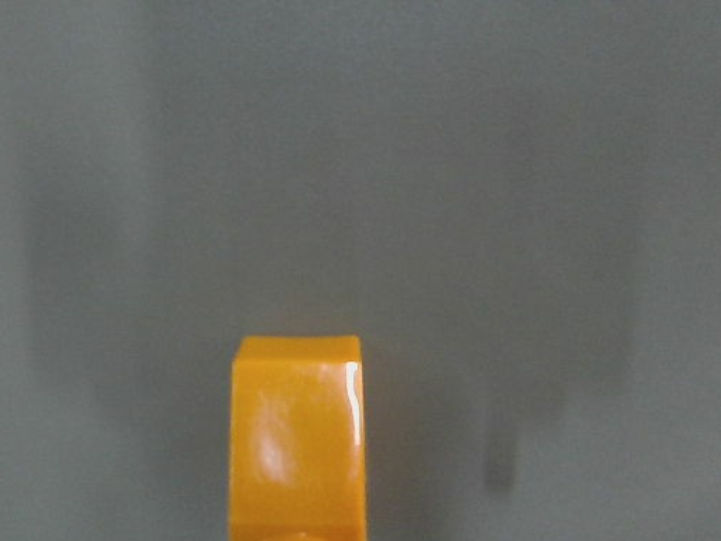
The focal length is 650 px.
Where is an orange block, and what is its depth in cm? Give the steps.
Location: (297, 468)
Edges: (229, 473), (365, 473)
Apparent size = 365 - 229 = 136 px
Actual size ≈ 3.1 cm
Distance = focal length · actual size / apparent size = 650 · 3.1 / 136 = 14.8 cm
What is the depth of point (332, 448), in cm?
15.0
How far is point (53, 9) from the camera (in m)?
0.16
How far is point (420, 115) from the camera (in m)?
0.16
